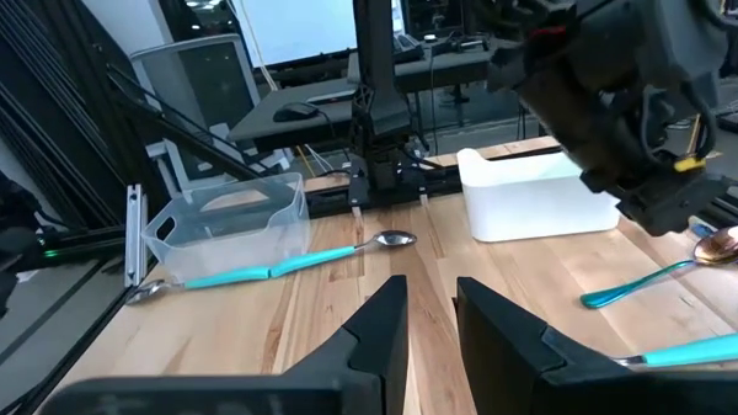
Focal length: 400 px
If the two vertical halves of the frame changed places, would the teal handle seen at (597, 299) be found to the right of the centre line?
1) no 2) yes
1) no

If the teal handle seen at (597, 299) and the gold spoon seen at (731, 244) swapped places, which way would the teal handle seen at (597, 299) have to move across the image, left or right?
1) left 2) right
2) right

